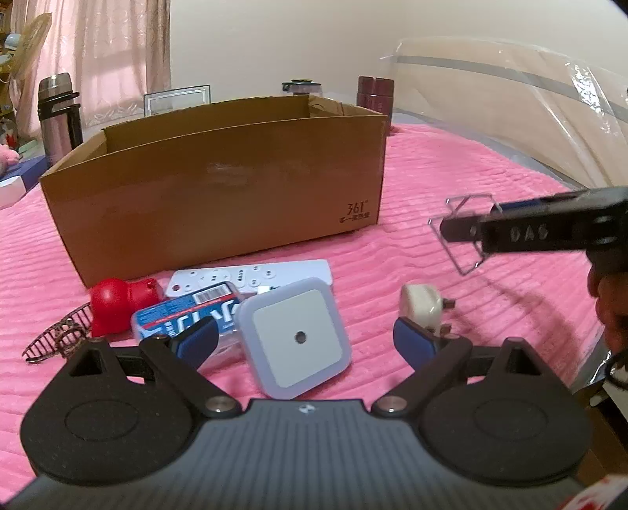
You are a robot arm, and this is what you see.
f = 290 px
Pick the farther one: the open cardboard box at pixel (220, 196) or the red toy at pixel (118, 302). the open cardboard box
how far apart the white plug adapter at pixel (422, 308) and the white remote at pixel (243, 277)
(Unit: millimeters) roughly 150 millimeters
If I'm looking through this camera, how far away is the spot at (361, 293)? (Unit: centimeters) roughly 25.2 centimeters
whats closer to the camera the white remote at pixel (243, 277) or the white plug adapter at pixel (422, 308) the white plug adapter
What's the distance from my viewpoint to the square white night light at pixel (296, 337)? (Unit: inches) roughly 6.6 inches
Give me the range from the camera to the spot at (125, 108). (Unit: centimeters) roughly 167.0 centimeters
